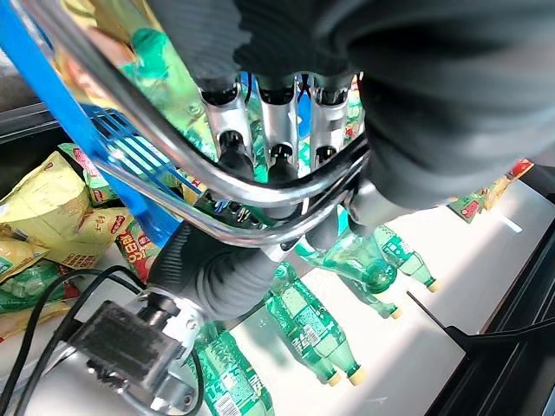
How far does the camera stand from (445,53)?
0.04m

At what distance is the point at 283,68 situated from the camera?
0.08 metres

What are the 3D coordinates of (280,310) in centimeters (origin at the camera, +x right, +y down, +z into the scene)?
(-0.6, 15.9, 49.4)

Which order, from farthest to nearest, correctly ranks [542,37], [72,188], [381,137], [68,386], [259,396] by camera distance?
[72,188] → [259,396] → [68,386] → [381,137] → [542,37]

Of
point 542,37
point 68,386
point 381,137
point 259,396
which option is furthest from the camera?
point 259,396

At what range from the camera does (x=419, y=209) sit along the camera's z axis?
0.08 m

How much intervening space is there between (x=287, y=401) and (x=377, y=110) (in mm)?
564

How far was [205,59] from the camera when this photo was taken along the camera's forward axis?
0.260ft

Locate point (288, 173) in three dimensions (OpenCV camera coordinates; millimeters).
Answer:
(3, -28, 154)

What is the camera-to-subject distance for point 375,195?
9.1 centimetres

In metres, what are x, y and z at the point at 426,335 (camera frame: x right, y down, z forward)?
(0.310, 0.245, 0.593)

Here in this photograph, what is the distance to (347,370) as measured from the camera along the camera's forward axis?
405mm

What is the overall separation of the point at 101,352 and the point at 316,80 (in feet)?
0.60

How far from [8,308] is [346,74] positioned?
24.32 inches

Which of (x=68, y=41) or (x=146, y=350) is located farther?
(x=146, y=350)

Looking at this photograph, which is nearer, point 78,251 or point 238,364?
point 238,364

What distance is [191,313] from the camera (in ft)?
0.64

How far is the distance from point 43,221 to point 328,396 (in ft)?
1.94

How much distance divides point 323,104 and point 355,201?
0.190ft

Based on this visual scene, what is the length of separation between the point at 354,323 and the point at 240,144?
0.54 m

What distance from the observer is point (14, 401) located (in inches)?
5.85

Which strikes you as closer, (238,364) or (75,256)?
(238,364)

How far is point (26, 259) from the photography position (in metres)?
0.45
